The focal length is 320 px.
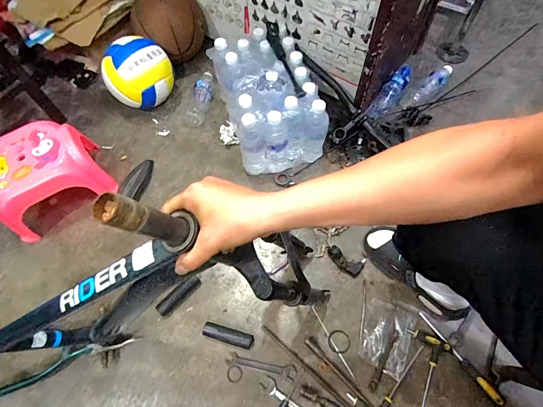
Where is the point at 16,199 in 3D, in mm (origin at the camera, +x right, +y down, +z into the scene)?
(-623, -9, 790)

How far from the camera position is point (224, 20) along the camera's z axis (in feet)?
3.541

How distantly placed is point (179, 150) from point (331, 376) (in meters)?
0.747

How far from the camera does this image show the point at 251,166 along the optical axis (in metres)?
0.927

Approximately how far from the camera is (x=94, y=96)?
1.072 meters

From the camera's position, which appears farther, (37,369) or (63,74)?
(63,74)

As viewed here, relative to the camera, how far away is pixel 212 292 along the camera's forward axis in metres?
0.807

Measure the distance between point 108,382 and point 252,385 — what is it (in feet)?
1.082

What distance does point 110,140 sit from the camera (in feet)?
3.353

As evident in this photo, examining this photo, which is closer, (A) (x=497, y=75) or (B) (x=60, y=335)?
(B) (x=60, y=335)

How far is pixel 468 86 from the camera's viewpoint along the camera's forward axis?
1.049m

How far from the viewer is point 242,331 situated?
76.9 cm

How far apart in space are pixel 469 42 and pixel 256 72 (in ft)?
2.725

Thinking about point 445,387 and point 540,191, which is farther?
point 445,387

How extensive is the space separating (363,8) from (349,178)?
2.094ft

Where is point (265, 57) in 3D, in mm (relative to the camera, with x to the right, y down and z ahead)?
(-18, -404, 894)

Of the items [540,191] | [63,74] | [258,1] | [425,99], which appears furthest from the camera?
[63,74]

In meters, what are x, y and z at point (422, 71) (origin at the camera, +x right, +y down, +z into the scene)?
(0.524, -0.456, 1.120)

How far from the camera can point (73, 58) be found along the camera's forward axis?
3.835ft

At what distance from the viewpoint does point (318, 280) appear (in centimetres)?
81.8

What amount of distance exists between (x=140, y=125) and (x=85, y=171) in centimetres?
26.2

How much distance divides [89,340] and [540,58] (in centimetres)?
162.5

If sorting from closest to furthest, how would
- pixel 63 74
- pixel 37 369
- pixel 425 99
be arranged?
pixel 37 369 < pixel 425 99 < pixel 63 74
